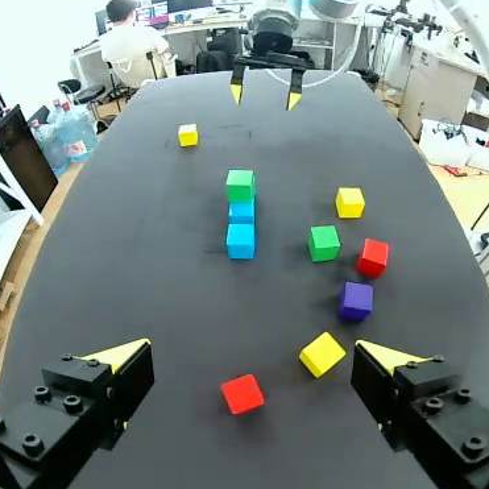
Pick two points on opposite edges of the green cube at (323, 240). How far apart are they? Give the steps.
True size ~ 3.9 cm
Edge pixels: (322, 227), (326, 260)
Size in the image = sqrt((326 - 322)**2 + (260 - 227)**2) = 33 px
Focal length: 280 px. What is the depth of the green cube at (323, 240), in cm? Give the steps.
Distance = focal length * true size / size in the image = 280 * 3.9 / 33 = 33.1 cm
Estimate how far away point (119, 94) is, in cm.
209.4
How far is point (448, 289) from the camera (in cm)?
29.3
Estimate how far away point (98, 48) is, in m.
1.855
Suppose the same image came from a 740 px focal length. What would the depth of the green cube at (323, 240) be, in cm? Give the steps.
Distance = focal length * true size / size in the image = 740 * 3.9 / 33 = 87.5 cm
